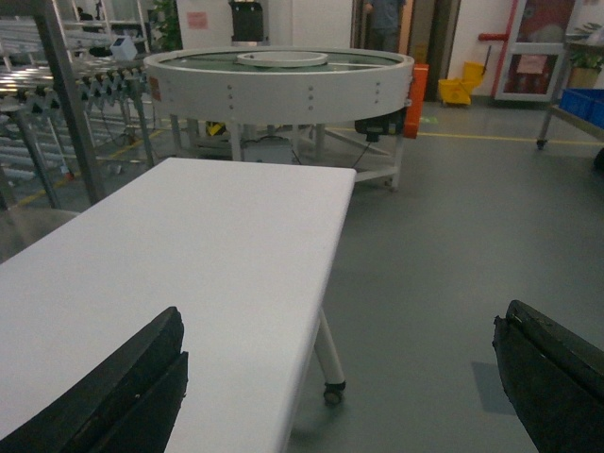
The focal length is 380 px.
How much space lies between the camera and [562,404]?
3.19 inches

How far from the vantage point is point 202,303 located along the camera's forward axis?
0.494 m

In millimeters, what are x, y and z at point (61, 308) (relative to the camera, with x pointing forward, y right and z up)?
(484, -317, -94)

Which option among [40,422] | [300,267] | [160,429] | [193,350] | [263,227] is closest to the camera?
[40,422]

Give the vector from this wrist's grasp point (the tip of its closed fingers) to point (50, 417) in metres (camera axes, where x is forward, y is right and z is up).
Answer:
(-0.036, -0.053, -0.008)

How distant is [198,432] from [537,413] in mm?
319

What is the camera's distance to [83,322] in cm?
46.1

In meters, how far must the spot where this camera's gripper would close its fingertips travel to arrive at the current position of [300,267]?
0.464

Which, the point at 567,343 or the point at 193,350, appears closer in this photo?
the point at 567,343

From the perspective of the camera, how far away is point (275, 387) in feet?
1.235

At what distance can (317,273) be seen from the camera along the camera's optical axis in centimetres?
55.0

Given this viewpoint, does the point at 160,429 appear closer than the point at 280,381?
Yes

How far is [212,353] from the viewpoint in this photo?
16.48 inches

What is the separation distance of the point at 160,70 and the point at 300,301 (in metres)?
1.800

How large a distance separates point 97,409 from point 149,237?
623 mm

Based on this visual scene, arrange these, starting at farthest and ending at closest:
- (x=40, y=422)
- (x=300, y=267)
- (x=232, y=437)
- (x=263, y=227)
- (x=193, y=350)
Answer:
(x=263, y=227), (x=300, y=267), (x=193, y=350), (x=232, y=437), (x=40, y=422)

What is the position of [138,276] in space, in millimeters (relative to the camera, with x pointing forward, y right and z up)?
(545, -247, -59)

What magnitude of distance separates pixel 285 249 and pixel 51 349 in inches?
12.87

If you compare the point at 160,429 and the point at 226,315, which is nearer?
the point at 160,429

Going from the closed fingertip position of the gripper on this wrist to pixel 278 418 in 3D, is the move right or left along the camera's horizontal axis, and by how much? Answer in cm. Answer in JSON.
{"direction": "left", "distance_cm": 3.8}

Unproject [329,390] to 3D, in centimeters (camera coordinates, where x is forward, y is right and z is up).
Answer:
(116.9, 5.8, -47.8)

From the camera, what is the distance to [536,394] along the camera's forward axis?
0.292 ft

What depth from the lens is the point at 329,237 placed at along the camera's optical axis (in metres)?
0.640

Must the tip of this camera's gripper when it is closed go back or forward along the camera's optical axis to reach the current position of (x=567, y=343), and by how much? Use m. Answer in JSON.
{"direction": "back", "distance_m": 0.021}

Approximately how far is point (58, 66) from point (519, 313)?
1.260 m

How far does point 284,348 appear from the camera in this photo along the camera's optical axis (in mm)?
422

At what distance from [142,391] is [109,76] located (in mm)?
2451
